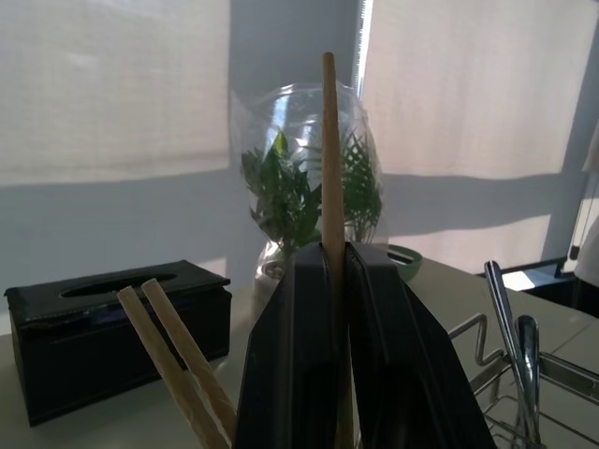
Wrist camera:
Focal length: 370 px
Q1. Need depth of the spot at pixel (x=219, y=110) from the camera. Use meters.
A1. About 0.740 meters.

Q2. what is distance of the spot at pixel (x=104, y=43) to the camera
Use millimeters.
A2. The camera is 607 millimeters from the spot at pixel (x=104, y=43).

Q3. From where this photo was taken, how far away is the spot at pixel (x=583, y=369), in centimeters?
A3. Roughly 20.4 centimeters from the viewpoint.

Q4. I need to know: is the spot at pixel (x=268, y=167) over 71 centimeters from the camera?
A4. No

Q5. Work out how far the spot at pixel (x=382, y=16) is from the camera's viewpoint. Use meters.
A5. 0.928 meters from the camera.

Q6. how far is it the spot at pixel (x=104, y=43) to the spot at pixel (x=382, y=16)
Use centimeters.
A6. They're about 66.3 centimeters apart.

